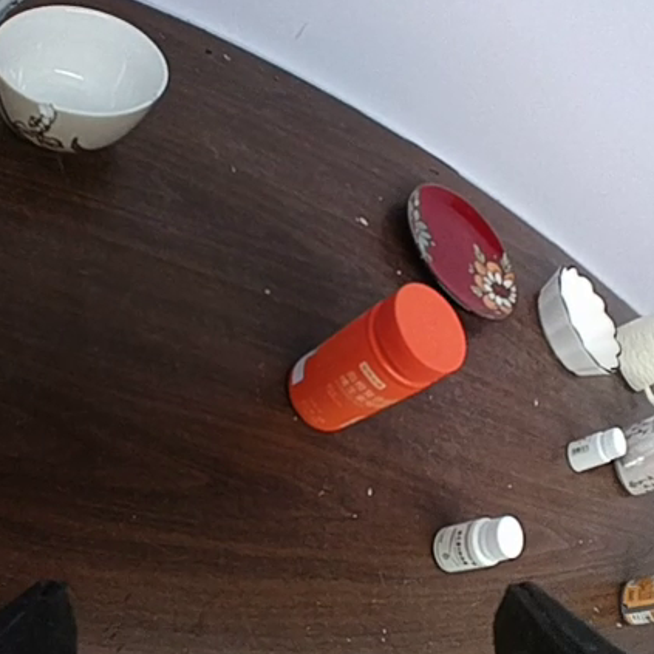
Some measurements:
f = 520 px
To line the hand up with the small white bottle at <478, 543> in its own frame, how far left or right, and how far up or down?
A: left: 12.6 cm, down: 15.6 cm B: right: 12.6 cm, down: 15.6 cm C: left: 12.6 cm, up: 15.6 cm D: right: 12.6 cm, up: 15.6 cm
B
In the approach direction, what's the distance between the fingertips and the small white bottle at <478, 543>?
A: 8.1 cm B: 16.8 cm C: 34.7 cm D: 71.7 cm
B
